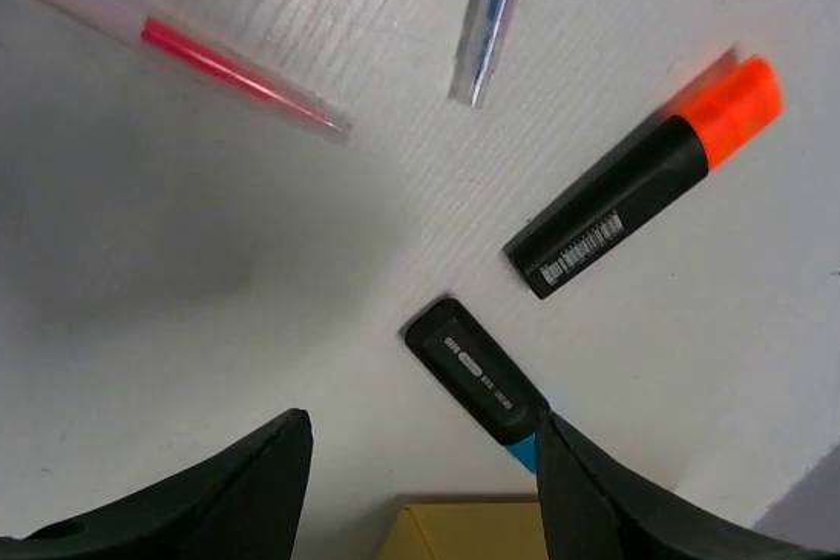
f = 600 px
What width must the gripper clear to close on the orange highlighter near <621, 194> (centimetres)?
I'd put it at 2.3 centimetres.
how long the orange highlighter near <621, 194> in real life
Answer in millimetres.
That's around 105 millimetres.
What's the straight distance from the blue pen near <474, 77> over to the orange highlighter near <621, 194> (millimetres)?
Roughly 64 millimetres.
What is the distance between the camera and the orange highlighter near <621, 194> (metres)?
That's 0.201 metres.
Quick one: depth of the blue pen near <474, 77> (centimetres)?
17.1 centimetres from the camera.
